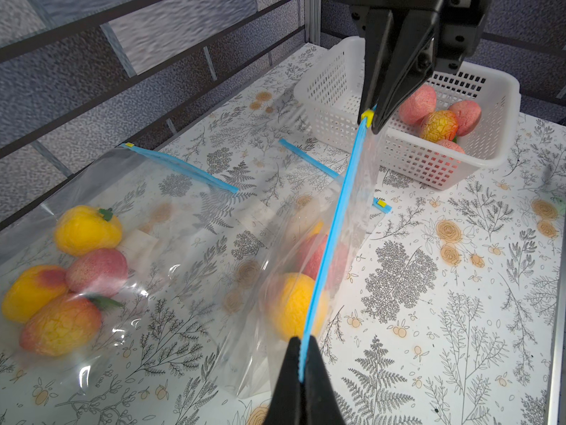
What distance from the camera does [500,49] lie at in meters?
0.52

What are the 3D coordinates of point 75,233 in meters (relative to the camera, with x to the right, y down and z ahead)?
(-0.274, 0.026, 0.336)

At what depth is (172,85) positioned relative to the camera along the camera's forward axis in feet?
1.73

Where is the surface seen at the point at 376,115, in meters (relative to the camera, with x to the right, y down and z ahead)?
(0.075, -0.073, 0.186)

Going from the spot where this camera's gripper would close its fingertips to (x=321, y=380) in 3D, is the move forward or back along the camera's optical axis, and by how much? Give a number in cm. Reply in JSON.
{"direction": "back", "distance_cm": 2.5}

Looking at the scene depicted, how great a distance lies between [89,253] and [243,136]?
330mm

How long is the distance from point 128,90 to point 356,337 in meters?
0.55

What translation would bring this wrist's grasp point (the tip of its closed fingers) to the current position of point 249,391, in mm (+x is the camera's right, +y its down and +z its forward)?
(-44, 146, 188)

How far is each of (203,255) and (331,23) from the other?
772 millimetres

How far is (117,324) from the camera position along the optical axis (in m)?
0.34

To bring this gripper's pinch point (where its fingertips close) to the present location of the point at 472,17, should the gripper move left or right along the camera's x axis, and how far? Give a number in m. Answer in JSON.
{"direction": "right", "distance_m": 0.125}

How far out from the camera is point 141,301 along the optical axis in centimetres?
35.1

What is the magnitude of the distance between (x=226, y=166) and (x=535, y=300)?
1.736ft

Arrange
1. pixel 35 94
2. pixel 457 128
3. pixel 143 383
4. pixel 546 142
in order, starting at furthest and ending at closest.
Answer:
pixel 546 142 > pixel 457 128 > pixel 35 94 > pixel 143 383

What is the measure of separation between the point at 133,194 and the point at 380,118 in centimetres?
44.1

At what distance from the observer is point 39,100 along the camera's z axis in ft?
1.25

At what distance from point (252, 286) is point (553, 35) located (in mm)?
760

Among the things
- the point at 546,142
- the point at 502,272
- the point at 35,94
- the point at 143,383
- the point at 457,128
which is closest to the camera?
the point at 143,383

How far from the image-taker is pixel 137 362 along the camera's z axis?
0.31 m

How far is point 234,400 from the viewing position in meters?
0.28

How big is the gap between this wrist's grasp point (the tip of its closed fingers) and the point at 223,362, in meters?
0.25

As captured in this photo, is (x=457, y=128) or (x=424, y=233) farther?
(x=457, y=128)

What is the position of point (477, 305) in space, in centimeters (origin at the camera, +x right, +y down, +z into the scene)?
(26.6, 11.8, 30.8)

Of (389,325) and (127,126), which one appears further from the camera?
(127,126)

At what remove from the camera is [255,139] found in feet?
1.71

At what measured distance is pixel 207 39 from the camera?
54.3 centimetres

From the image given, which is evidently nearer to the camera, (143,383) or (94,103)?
(143,383)
